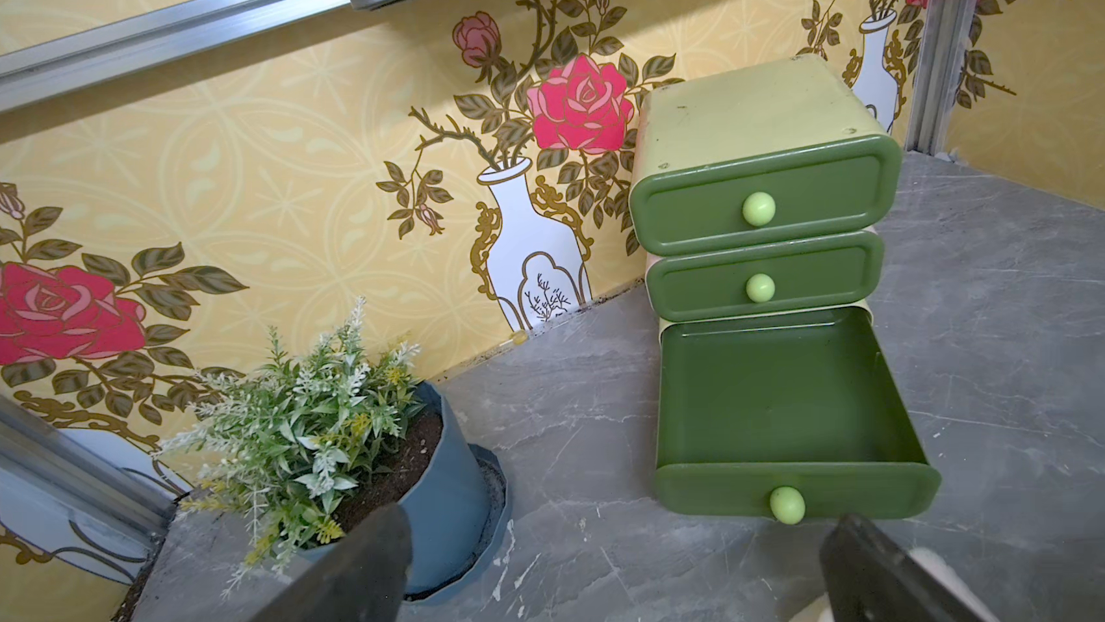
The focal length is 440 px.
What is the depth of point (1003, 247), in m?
0.50
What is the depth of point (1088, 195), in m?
0.57
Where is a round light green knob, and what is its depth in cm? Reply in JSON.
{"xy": [759, 205], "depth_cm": 32.8}
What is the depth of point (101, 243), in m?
0.40
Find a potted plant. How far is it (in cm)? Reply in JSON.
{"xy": [334, 438], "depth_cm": 28.2}
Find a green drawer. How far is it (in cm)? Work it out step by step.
Pixel: (820, 270)
Edges: (649, 295), (881, 263)
Size in the image = √((881 − 649)² + (295 − 263)²) = 234 px
Physical size ≈ 18.6 cm
Depth = focal length × physical size / size in the image = 440 × 18.6 / 234 = 35.0 cm
